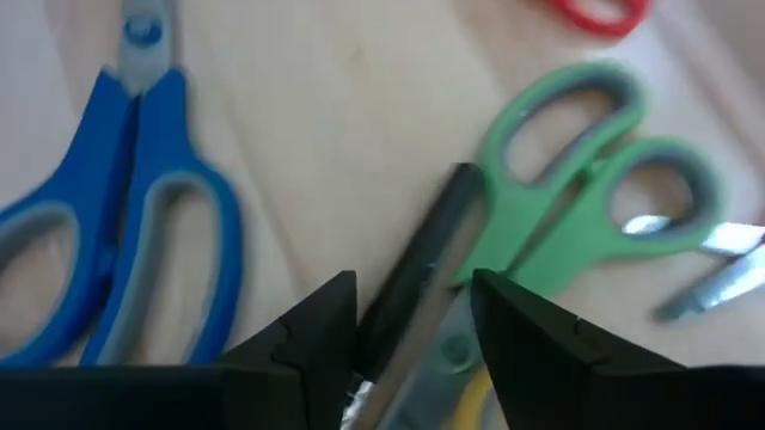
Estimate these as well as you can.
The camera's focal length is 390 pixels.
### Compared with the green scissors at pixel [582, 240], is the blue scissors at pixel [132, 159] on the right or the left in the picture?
left

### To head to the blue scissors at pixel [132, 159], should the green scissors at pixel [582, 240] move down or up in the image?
up

